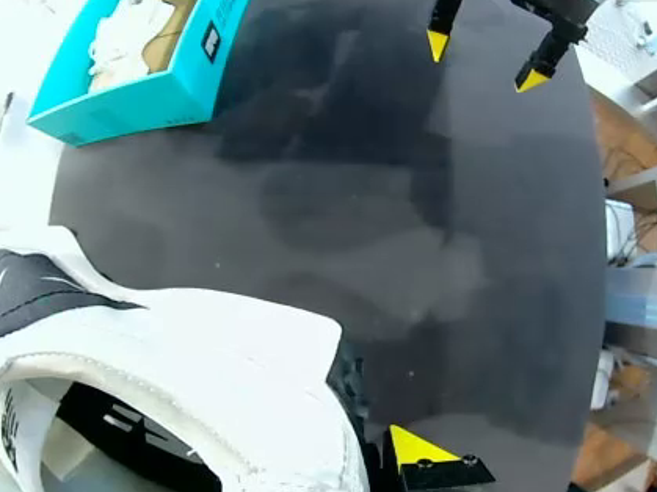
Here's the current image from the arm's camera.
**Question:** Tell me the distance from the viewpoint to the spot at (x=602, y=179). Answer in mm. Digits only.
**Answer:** 425

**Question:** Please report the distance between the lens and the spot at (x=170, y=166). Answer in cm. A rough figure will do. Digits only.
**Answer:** 45

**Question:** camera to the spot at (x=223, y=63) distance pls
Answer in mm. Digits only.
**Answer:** 457

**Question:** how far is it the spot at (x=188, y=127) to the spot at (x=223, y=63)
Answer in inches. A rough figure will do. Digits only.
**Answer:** 5

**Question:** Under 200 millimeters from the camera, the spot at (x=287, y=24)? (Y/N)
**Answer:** N

